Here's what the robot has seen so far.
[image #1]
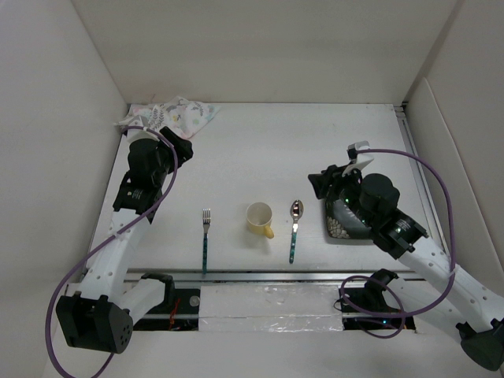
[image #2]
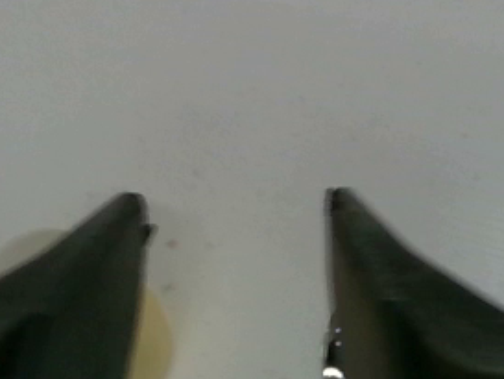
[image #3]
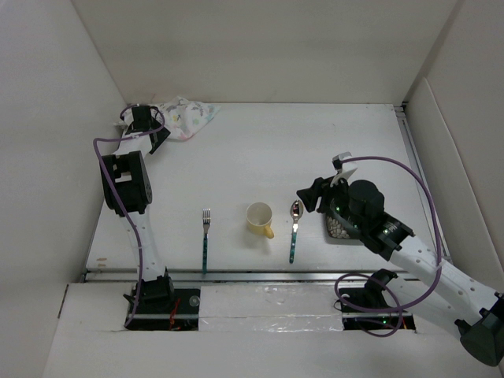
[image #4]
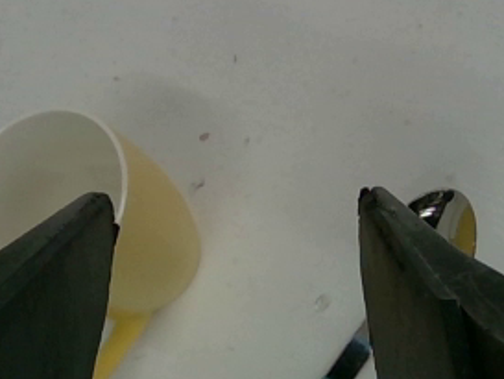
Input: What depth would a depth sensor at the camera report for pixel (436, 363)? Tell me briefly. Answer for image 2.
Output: Estimated at 6.6 cm.
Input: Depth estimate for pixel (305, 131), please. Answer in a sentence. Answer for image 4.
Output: That's 37.0 cm.
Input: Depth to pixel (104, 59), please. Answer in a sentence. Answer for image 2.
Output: That's 51.3 cm.
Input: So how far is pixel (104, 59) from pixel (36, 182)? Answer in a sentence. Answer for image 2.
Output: They're about 9.7 cm apart.
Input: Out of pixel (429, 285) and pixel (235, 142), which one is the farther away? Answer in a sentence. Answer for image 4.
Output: Pixel (235, 142) is the farther one.
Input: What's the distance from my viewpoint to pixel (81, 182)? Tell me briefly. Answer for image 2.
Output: 48.1 cm, roughly.
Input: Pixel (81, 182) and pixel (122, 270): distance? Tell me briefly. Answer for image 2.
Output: Close to 37.4 cm.
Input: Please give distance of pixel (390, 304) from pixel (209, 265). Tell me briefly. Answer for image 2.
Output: ~35.0 cm
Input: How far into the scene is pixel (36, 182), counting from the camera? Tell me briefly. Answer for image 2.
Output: Around 49.2 cm.
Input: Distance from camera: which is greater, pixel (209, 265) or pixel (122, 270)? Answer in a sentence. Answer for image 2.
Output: That would be pixel (209, 265).
